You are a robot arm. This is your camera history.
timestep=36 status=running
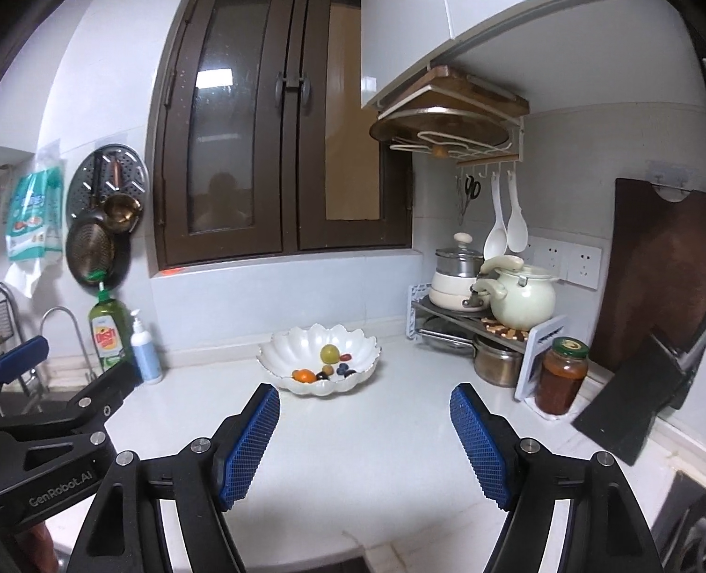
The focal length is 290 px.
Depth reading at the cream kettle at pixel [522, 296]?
0.520 meters
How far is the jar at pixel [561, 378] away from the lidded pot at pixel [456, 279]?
0.342 meters
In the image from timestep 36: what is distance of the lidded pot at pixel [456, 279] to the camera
0.671 meters
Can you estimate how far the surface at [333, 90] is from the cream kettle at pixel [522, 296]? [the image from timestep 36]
0.764 meters
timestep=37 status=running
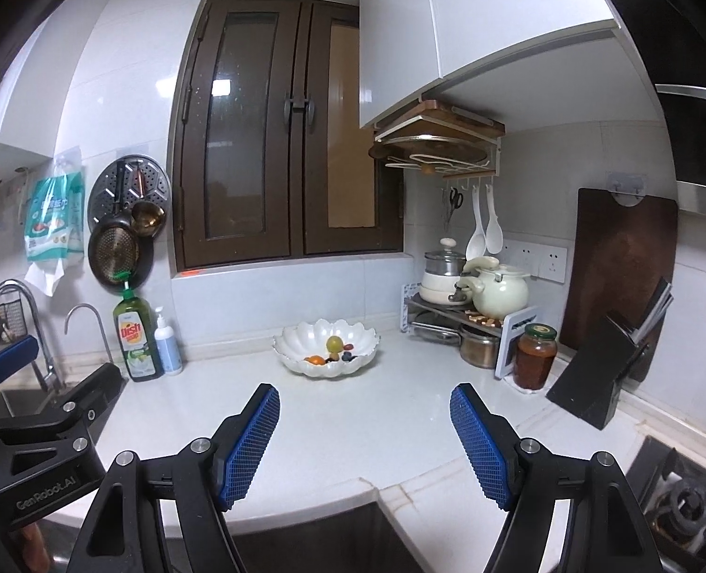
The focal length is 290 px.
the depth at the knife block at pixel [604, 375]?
0.377 meters
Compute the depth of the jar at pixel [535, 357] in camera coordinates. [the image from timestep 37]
0.541 meters
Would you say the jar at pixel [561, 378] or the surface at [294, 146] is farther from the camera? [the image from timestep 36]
The surface at [294, 146]
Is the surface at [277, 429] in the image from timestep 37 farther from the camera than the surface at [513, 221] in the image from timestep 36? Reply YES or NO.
NO
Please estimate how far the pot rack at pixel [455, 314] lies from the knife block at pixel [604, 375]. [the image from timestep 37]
0.430 meters
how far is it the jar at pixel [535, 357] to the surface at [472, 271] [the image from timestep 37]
0.296 meters
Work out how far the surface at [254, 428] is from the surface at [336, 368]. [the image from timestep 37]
0.568 meters
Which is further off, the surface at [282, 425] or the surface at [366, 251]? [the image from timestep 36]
The surface at [366, 251]
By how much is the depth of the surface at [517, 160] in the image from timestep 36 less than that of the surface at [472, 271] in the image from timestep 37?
0.216 meters
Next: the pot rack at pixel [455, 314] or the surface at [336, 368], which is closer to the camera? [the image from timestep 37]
The surface at [336, 368]
